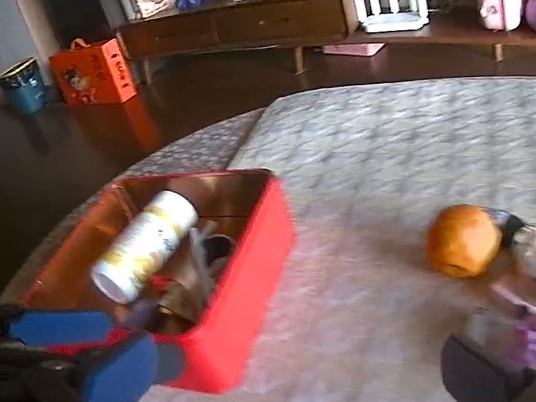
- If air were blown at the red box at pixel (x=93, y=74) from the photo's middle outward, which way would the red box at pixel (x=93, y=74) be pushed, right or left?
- Left
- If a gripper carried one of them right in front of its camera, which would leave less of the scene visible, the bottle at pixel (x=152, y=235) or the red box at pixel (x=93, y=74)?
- The red box
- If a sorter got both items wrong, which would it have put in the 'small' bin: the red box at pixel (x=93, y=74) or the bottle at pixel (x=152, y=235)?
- The red box
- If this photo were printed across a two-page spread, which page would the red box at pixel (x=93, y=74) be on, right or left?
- Left
